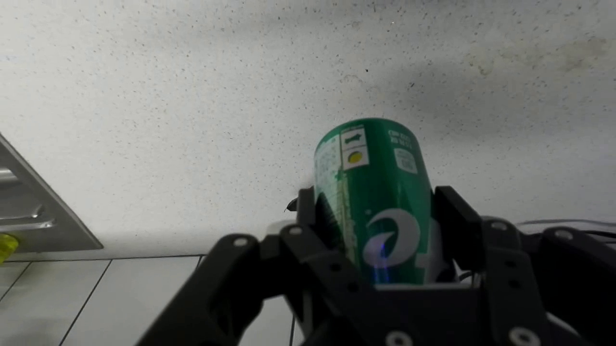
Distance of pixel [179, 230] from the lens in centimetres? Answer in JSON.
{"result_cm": 64.0}

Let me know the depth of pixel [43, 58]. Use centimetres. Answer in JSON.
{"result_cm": 42.9}

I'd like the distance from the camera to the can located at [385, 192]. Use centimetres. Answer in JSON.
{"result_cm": 14.1}

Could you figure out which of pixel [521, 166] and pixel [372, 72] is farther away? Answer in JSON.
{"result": "pixel [521, 166]"}

